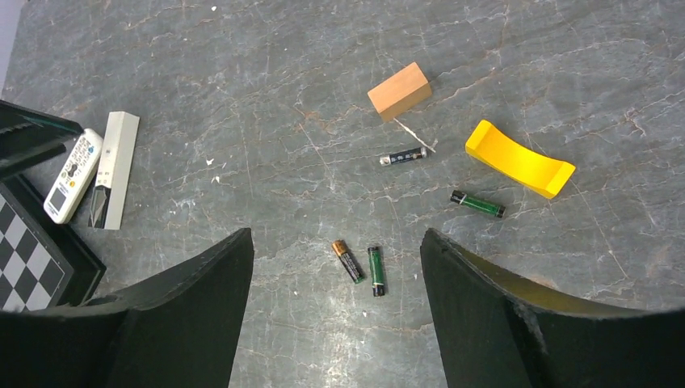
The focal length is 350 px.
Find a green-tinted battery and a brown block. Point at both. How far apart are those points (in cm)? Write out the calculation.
Green-tinted battery: pixel (374, 250), depth ≈ 31.0 cm
Brown block: pixel (403, 90), depth ≈ 30.3 cm
Gap across the image ≈ 14.2 cm
Depth gap = 31.0 − 30.3 = 0.7 cm
Total distance = √(gap across the image² + depth gap²) = √(14.2² + 0.7²) = 14.2 cm
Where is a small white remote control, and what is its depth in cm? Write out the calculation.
Position in the image: (65, 196)
Edges: (52, 218), (98, 135)
Apparent size = √((98 − 52)² + (218 − 135)²) = 95 px
True size ≈ 13.0 cm
Distance = focal length × true size ÷ apparent size = 350 × 13.0 ÷ 95 = 47.9 cm
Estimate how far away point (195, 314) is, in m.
0.090
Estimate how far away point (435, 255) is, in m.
0.127
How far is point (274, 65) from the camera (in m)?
0.392
